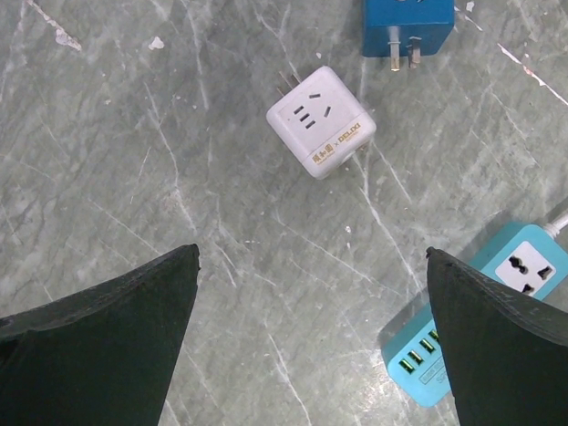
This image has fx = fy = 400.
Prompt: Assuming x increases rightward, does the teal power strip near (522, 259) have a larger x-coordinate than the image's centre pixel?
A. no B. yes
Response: B

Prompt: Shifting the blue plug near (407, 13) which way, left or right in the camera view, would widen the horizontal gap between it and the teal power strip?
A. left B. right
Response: A

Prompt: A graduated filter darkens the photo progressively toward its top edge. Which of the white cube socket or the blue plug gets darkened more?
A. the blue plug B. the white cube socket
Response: A

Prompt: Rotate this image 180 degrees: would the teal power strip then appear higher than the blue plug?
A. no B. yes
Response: B

